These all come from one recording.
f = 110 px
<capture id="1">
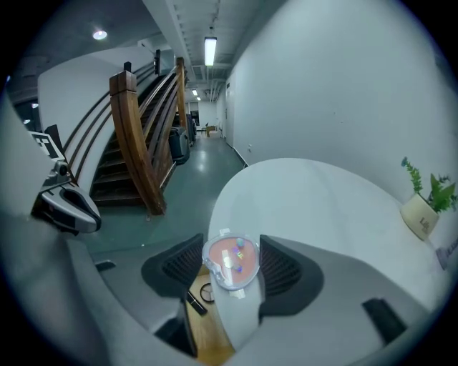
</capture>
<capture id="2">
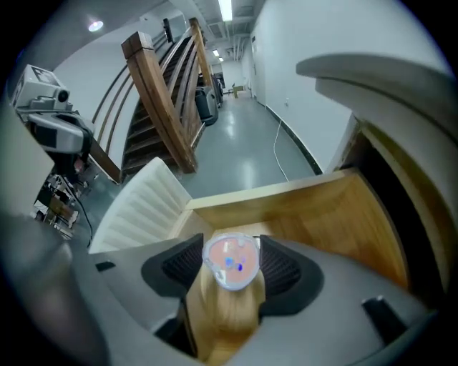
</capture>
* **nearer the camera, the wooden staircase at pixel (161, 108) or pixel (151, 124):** The wooden staircase at pixel (161, 108)
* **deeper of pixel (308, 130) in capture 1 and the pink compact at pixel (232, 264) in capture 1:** Pixel (308, 130) in capture 1
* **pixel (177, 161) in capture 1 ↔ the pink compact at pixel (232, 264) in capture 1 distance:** 89 in
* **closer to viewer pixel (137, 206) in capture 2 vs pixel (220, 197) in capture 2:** Pixel (137, 206) in capture 2
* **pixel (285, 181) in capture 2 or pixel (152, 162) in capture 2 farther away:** Pixel (285, 181) in capture 2
